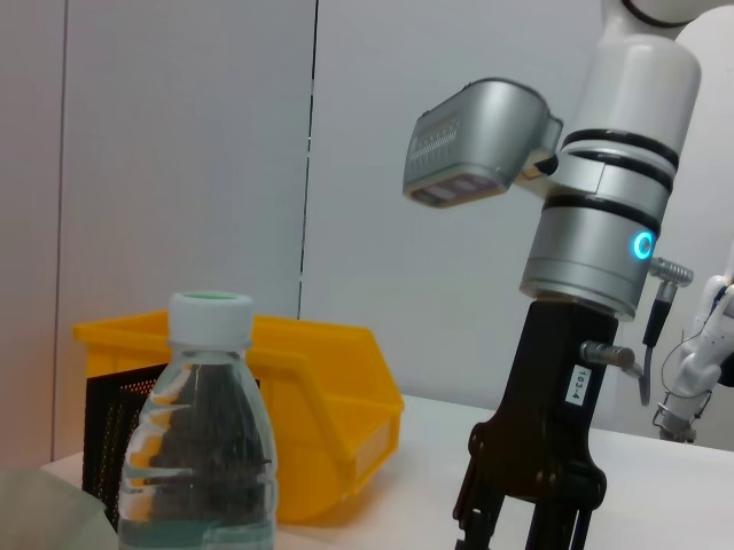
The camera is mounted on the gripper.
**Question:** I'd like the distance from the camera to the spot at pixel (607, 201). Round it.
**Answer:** roughly 36cm

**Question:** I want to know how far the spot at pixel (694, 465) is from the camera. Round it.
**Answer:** roughly 68cm

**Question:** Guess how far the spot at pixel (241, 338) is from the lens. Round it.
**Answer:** roughly 27cm

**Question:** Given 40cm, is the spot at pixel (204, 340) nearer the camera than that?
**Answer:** yep

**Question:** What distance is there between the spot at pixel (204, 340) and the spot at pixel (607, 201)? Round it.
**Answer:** roughly 22cm

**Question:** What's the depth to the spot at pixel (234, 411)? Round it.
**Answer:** roughly 27cm

